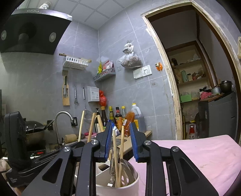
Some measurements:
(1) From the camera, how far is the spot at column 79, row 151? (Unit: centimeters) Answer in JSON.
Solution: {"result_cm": 7.4}
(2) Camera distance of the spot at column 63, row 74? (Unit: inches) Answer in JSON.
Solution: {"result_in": 29.5}
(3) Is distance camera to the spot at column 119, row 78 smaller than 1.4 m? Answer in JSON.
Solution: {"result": true}
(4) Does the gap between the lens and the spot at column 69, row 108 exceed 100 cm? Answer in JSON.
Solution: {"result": false}
